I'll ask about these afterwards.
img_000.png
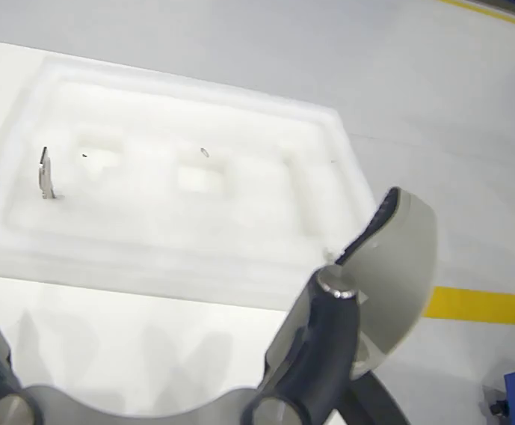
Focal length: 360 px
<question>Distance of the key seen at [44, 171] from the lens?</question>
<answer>21.4 cm</answer>
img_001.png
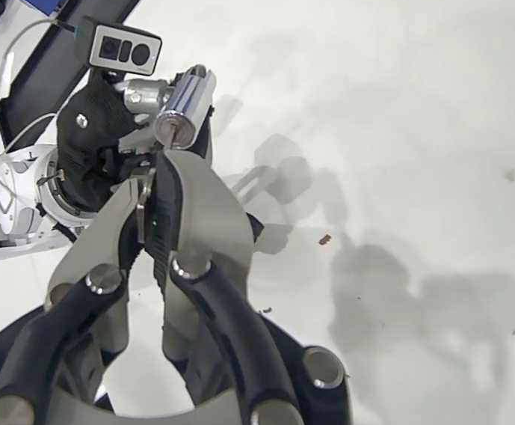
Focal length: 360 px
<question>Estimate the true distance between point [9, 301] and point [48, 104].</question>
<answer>101.6 cm</answer>
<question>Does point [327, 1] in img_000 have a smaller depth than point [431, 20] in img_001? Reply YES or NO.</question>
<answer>NO</answer>
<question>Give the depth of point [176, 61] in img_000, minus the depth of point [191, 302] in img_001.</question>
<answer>156.6 cm</answer>
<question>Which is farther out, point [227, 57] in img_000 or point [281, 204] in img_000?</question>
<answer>point [227, 57] in img_000</answer>
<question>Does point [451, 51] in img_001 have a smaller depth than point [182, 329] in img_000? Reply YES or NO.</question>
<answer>NO</answer>
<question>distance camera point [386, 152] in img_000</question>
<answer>166.9 cm</answer>
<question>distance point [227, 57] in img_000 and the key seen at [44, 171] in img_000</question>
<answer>176.8 cm</answer>
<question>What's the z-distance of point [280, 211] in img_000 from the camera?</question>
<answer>28.2 cm</answer>
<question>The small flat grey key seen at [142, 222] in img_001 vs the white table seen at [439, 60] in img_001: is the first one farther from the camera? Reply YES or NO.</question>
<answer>NO</answer>
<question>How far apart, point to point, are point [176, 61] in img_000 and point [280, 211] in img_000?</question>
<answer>160.1 cm</answer>
